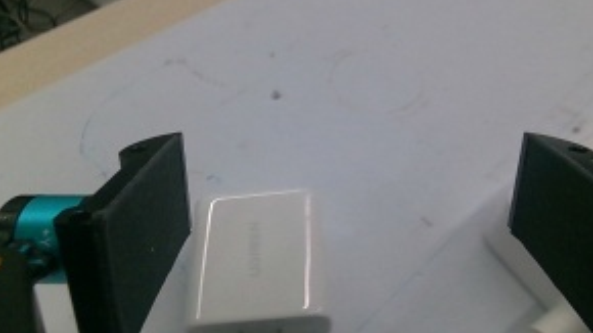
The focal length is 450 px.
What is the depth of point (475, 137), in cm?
21.4
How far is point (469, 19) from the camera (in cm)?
27.0
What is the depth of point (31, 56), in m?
0.276
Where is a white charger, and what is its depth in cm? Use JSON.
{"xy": [258, 280], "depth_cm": 14.5}
